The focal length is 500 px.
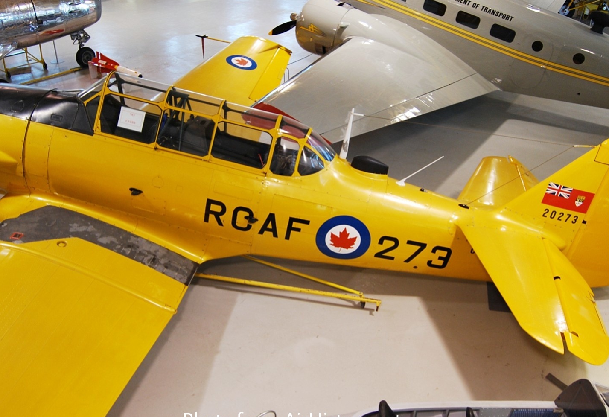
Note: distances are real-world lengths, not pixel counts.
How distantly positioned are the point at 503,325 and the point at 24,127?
4.87m

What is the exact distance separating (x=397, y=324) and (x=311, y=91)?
3382 mm

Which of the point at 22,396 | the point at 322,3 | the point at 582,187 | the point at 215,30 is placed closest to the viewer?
the point at 22,396

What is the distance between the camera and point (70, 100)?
181 inches

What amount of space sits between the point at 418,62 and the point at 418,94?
0.80 meters

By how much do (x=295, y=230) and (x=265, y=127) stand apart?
97cm

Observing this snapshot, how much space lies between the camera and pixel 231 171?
449 centimetres

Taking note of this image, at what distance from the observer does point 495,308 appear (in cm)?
503

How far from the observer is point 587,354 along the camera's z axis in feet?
11.2

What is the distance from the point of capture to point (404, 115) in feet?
22.7

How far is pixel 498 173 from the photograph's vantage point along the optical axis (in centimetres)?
531

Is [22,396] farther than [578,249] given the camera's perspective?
No

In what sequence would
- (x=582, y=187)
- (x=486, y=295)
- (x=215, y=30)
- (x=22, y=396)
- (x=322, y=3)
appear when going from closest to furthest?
(x=22, y=396) → (x=582, y=187) → (x=486, y=295) → (x=322, y=3) → (x=215, y=30)

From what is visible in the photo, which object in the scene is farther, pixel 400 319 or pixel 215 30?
pixel 215 30

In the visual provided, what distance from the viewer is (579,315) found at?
370 centimetres

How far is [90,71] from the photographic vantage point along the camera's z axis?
359 inches

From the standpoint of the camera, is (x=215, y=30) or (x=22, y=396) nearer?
(x=22, y=396)

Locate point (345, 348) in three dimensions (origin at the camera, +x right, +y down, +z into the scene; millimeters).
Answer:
(371, 1266, 4516)

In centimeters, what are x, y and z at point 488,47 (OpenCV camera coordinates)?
(309, -271, 847)

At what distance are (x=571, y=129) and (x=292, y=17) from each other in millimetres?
5194

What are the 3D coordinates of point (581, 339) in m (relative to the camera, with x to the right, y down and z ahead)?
(1.91, 0.91, 3.51)

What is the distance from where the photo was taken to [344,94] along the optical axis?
22.2 feet

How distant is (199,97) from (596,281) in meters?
4.05
